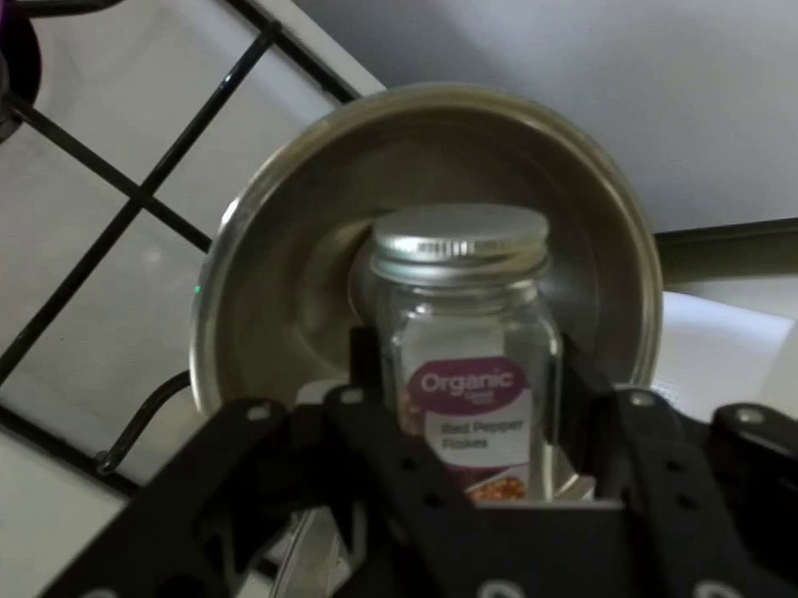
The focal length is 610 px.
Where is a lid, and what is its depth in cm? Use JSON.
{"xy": [460, 236], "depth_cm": 13.5}
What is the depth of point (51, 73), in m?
0.294
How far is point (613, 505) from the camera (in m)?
0.097
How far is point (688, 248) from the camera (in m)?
0.462
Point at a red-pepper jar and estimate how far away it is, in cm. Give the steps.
Location: (460, 332)
Opposite edges: (381, 365), (561, 344)
Span in pixels = √((561 − 381)² + (365 − 344)²) = 181 px
Real span ≈ 4.4 cm
Distance from the camera = focal length × real span ÷ span in pixels = 610 × 4.4 ÷ 181 = 14.8 cm
